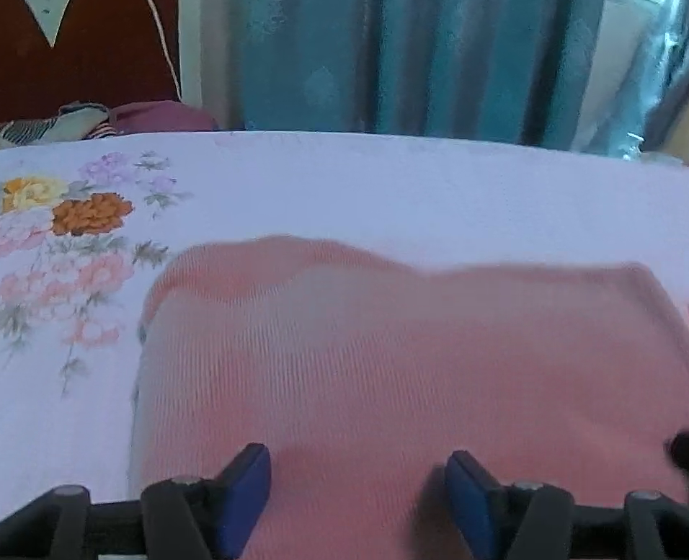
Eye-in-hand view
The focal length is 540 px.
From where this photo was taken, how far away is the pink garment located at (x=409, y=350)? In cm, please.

about 19.4 cm

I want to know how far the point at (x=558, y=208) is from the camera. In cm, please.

about 40.1 cm

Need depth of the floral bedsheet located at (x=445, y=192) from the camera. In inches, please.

about 16.0 in

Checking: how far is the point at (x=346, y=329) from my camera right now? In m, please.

about 0.202 m

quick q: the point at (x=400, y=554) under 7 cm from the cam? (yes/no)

no

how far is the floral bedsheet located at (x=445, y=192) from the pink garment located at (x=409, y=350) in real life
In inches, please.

about 9.4 in

